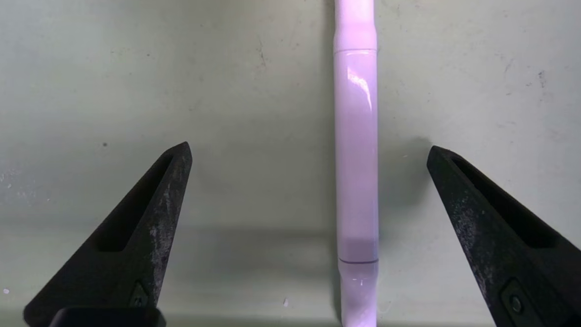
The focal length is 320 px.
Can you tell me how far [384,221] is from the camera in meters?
0.137

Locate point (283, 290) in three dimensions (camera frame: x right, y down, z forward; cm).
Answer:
(-0.3, 5.7, 14.3)

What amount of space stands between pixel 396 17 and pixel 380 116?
0.039m

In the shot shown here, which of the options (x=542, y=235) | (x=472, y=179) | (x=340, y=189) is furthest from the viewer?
(x=340, y=189)

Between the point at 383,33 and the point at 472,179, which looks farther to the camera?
the point at 383,33

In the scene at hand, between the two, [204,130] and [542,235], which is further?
[204,130]

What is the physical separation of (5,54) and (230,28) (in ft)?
0.329

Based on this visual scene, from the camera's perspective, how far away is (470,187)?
0.312 feet

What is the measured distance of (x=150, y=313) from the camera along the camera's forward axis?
0.196ft

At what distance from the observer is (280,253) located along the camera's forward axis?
0.141m

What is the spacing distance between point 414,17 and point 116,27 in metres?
0.123

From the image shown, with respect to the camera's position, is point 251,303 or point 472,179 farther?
point 251,303

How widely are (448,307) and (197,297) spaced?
112 millimetres

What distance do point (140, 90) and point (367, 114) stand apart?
9.5 cm

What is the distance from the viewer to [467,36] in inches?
5.01

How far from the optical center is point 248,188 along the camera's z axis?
138mm

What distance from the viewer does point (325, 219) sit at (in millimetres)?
138

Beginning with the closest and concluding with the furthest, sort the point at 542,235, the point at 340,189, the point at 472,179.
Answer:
the point at 542,235 < the point at 472,179 < the point at 340,189

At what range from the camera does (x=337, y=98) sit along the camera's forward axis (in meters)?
0.121

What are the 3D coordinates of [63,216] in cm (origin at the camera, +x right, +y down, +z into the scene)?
(-10.5, 2.4, 14.3)

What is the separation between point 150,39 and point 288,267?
11.4cm

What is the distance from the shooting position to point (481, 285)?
0.090 meters

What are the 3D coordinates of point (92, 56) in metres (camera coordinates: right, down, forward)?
(-0.085, -0.046, 0.134)
